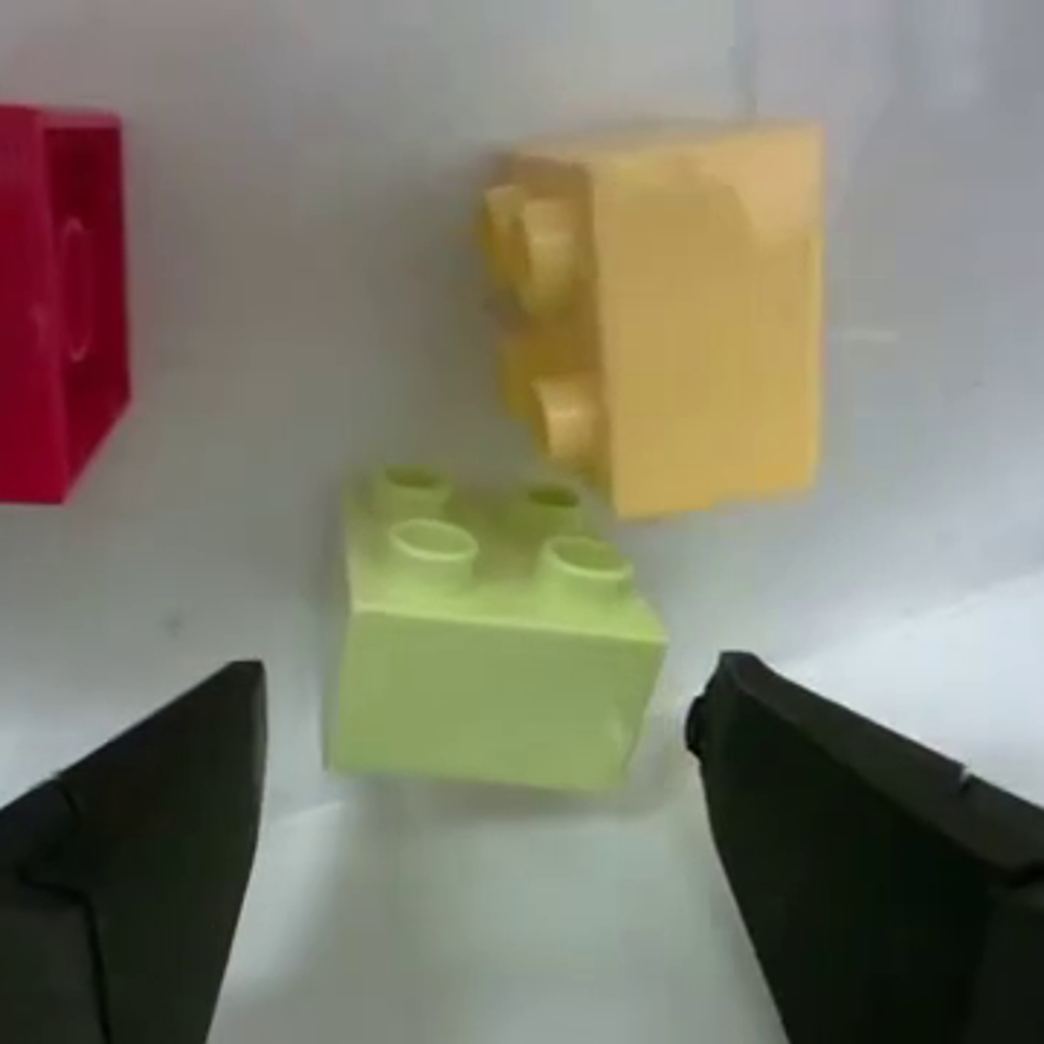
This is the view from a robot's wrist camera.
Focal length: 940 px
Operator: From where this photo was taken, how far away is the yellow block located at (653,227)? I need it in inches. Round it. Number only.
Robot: 3
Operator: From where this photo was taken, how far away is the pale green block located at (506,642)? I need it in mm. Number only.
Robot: 95
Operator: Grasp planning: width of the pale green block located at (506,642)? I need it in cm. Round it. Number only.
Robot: 3
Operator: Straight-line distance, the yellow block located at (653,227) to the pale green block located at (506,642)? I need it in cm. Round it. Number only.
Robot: 4
